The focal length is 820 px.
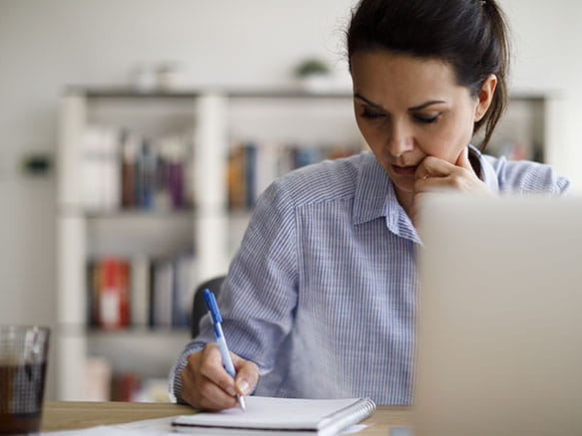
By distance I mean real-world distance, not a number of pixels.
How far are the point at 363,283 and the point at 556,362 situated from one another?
0.72 m

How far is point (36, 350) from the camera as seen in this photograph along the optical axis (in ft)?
2.89

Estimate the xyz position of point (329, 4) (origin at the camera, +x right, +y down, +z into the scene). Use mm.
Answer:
(183, -1021, 3919)

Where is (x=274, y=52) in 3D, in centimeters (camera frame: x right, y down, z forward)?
(-8, -79, 392)

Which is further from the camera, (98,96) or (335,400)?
(98,96)

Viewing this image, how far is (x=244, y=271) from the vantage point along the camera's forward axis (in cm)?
139

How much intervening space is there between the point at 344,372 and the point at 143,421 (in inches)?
17.6

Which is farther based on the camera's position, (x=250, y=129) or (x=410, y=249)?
(x=250, y=129)

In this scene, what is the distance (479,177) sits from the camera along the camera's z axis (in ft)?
4.94

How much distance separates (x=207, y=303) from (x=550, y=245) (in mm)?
515

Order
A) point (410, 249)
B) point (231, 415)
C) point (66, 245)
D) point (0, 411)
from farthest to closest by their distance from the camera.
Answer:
point (66, 245) → point (410, 249) → point (231, 415) → point (0, 411)

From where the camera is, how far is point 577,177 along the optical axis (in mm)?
3843

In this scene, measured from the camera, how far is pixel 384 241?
1.43m

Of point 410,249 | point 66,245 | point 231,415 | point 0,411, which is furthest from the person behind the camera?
point 66,245

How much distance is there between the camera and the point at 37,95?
3.96 meters

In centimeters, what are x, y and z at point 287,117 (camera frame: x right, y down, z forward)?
(-2, -48, 391)

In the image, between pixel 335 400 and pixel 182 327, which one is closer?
pixel 335 400

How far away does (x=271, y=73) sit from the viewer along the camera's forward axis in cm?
392

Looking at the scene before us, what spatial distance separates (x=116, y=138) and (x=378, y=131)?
2479mm

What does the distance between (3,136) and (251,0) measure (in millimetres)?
1363

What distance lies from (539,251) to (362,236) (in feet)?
2.45

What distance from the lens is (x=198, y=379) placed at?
109 cm

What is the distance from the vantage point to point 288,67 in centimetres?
390
